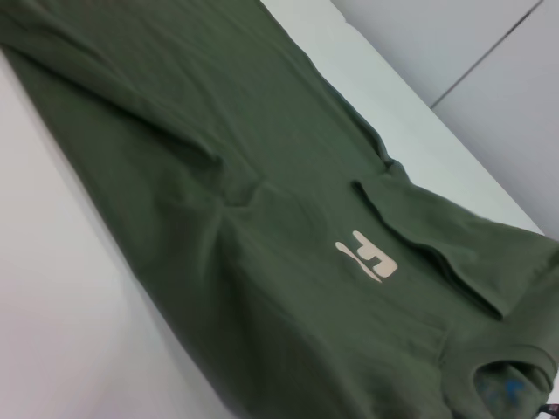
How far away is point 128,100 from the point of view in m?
0.365

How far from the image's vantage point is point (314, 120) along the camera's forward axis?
0.552 meters

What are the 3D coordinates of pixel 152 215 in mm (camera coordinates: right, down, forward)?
(-71, 1, 311)

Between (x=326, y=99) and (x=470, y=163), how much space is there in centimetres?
36.7

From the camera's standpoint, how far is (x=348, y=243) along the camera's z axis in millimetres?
434

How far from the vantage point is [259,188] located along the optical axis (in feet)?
1.313

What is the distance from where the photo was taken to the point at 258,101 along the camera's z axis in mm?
500

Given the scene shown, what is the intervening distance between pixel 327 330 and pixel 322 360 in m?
0.056

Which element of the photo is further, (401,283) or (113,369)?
(401,283)

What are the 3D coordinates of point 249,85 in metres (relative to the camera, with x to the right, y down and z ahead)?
(-0.023, -0.122, 0.509)

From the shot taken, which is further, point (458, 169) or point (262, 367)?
point (458, 169)

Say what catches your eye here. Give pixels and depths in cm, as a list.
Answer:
- shirt [219, 175]: 37.4 cm

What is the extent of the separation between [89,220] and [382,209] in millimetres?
300

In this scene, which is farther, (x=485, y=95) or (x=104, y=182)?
(x=485, y=95)

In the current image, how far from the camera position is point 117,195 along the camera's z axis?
30.6 cm

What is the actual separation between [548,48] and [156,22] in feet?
2.196

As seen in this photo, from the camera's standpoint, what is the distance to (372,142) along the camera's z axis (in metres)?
0.605

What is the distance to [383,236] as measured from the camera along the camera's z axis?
1.591 ft
